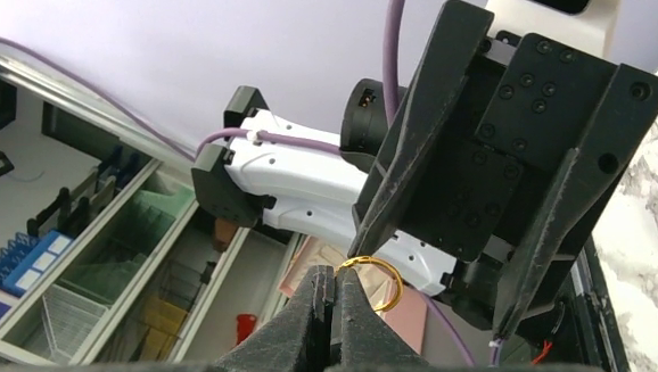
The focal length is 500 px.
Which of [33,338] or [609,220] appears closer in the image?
[609,220]

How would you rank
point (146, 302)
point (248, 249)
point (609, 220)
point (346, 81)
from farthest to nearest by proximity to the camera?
1. point (248, 249)
2. point (146, 302)
3. point (346, 81)
4. point (609, 220)

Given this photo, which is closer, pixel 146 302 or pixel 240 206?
pixel 240 206

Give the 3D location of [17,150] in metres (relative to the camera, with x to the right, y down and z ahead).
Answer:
(-1.777, -0.198, 2.911)

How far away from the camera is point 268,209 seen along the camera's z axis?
0.49 m

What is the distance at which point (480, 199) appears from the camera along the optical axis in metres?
0.21

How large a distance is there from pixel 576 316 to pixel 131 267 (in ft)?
7.70

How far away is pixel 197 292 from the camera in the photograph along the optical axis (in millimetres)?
2588

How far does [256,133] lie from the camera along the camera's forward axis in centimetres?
42.4

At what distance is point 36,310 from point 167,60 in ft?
5.92

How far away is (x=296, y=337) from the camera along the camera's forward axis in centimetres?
8.7

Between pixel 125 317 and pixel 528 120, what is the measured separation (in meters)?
2.41

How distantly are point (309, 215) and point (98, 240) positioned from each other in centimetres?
226.1

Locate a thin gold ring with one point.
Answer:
[371, 281]

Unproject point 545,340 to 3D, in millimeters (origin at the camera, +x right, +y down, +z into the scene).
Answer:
(231, 165, 505)

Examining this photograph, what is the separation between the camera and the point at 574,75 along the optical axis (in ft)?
0.63

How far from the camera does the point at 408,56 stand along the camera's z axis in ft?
2.27

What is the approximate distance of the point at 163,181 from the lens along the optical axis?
2.87 m
